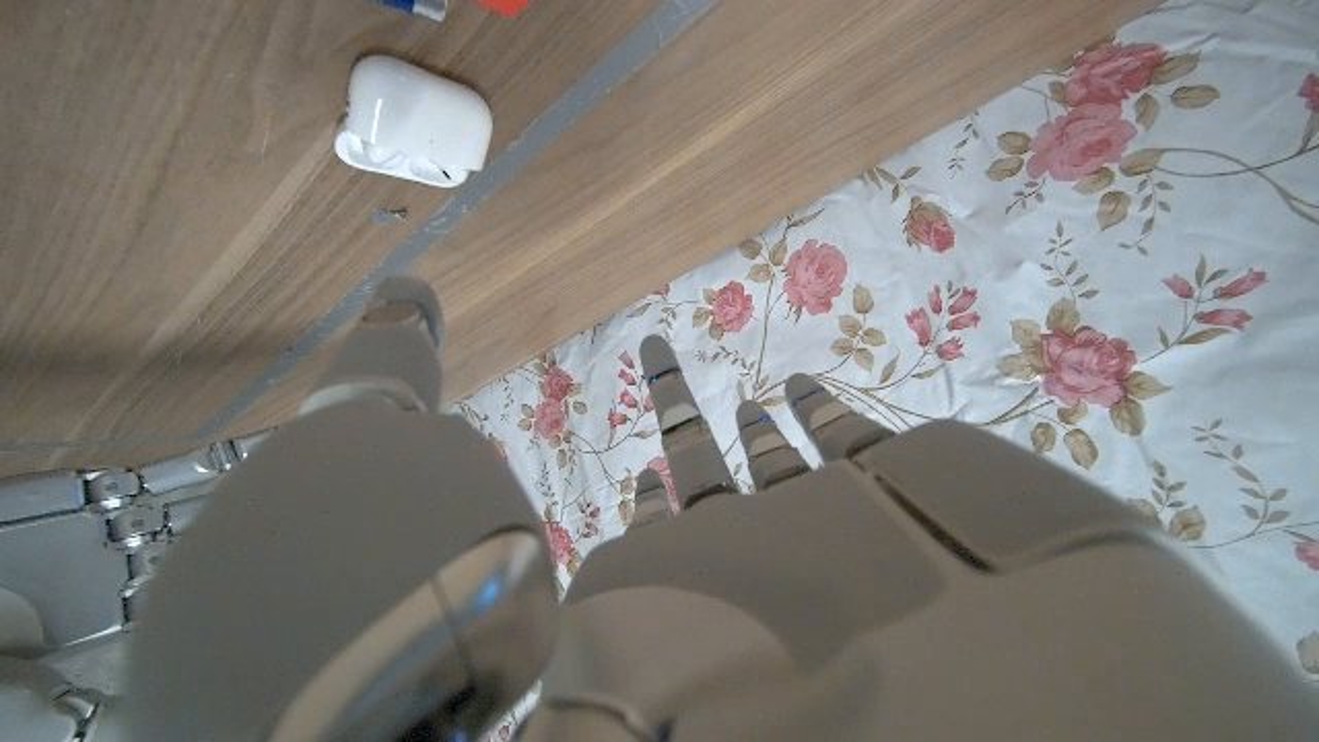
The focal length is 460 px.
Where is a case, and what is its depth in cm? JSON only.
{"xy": [413, 120], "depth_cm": 19.8}
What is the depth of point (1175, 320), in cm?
32.4
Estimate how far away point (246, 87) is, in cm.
18.4
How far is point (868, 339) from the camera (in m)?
0.425
